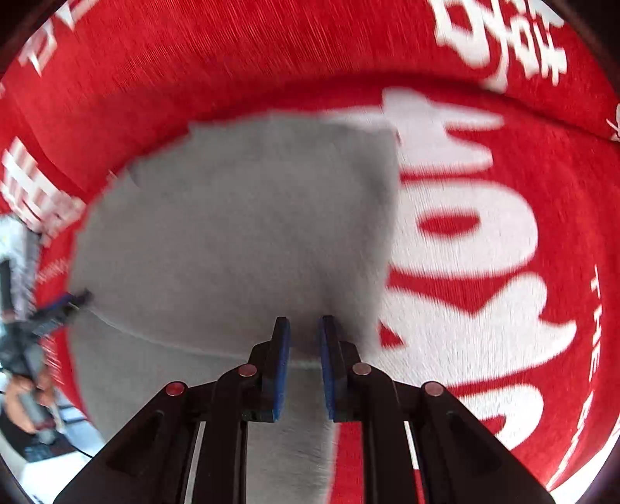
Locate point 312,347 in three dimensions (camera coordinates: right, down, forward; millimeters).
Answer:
(5, 45, 125)

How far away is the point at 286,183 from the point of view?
155 mm

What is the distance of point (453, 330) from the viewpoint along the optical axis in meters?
0.104

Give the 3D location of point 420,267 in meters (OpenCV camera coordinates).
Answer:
(0.063, 0.002, 0.120)

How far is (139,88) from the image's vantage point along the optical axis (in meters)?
0.131

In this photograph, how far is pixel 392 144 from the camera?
0.142 meters

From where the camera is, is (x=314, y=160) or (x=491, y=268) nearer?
(x=491, y=268)

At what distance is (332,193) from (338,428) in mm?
139

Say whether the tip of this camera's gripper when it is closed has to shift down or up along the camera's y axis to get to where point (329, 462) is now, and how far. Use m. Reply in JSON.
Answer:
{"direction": "down", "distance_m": 0.078}

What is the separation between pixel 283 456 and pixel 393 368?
84 millimetres

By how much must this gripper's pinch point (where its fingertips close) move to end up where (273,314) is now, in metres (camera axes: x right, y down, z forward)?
(-0.018, -0.008, 0.007)

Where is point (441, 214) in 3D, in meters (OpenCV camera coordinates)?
(0.081, -0.029, 0.122)

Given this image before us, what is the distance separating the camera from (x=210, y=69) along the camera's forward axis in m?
0.134

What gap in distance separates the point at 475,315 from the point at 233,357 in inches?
5.58

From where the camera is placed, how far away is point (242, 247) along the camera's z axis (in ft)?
0.500

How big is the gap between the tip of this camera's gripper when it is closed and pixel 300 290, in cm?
2.3

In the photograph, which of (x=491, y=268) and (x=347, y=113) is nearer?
(x=491, y=268)

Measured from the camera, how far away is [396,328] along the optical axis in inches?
4.59

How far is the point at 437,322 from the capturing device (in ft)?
0.358

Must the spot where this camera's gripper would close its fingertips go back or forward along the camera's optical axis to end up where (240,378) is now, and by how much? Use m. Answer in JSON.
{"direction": "back", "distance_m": 0.056}

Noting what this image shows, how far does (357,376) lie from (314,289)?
0.214 ft

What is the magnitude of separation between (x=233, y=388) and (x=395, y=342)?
85 mm

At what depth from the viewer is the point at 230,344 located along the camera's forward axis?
0.139m

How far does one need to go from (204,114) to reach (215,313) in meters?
0.194
